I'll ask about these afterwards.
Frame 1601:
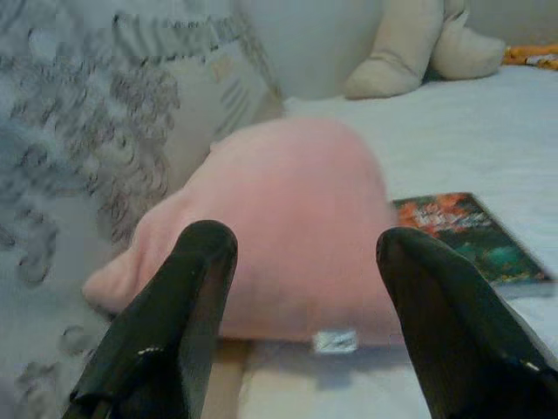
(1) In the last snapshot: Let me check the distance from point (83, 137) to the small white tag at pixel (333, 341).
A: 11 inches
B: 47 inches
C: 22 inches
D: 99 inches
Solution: A
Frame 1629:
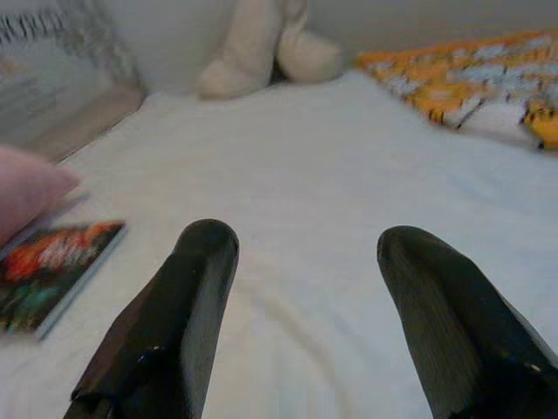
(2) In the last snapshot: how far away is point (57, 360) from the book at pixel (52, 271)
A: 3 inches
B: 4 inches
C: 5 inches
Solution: C
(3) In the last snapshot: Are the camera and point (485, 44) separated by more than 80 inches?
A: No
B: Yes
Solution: A
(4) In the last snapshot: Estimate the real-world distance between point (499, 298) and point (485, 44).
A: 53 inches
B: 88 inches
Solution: A
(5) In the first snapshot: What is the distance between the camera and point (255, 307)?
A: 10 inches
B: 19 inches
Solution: A
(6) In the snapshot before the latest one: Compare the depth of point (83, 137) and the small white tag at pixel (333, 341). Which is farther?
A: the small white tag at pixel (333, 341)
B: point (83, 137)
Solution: B
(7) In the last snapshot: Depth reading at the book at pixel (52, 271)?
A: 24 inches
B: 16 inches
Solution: B
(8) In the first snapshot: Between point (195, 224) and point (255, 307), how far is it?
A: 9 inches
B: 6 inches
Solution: B
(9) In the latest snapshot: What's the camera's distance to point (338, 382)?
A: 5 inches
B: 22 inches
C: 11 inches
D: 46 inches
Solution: C
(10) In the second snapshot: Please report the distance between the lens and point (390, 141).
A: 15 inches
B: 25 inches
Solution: B
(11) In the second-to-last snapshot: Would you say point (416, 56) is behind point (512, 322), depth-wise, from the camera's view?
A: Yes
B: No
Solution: A
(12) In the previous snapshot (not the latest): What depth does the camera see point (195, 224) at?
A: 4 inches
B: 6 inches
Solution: A
